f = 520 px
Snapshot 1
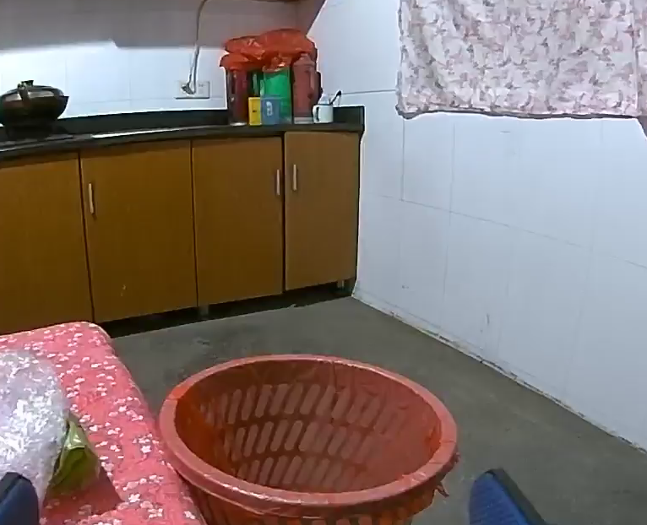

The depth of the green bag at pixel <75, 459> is 32 cm.
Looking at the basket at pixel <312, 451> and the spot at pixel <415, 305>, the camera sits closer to the basket at pixel <312, 451>.
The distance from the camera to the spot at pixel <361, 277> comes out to 232 cm.
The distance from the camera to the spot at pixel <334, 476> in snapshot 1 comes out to 60 cm.
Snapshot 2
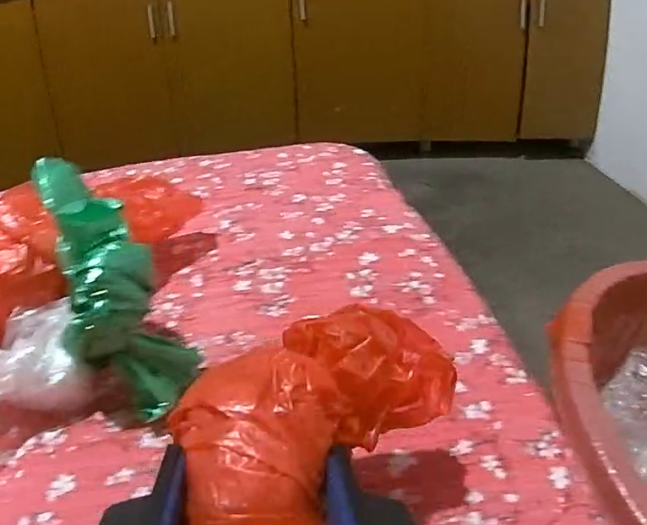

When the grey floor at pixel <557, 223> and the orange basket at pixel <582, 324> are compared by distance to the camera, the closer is the orange basket.
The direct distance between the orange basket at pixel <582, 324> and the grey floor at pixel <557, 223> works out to 130 cm.
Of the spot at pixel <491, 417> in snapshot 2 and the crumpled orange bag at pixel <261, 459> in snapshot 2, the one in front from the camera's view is the crumpled orange bag at pixel <261, 459> in snapshot 2.
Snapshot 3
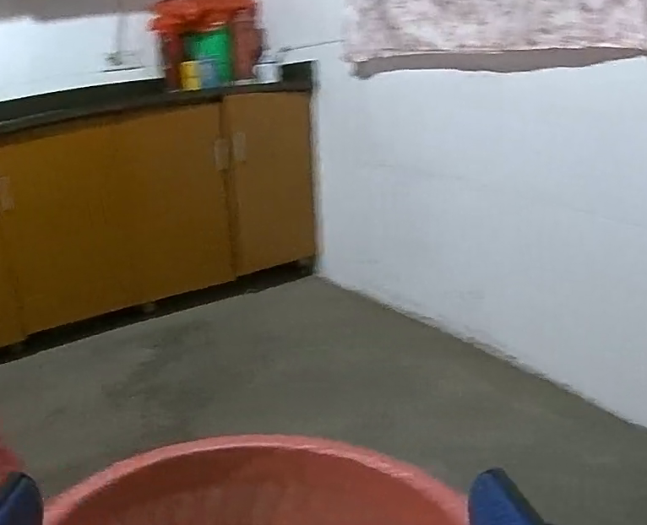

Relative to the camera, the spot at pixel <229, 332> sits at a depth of 164 cm.
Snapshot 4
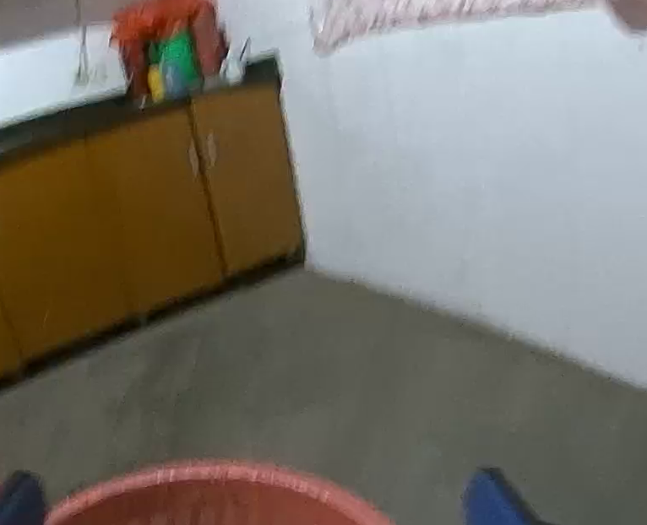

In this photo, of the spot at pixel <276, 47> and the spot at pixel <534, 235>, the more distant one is the spot at pixel <276, 47>.
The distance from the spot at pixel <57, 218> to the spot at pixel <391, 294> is 113 cm.
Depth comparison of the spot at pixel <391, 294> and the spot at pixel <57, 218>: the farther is the spot at pixel <391, 294>.
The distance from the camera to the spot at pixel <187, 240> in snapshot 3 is 175 cm.
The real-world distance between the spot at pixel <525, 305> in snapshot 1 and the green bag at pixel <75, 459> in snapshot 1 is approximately 149 cm.
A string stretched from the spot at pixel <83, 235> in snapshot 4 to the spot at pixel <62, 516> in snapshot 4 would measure 142 cm.
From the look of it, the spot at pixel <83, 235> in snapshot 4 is 154 cm from the camera.
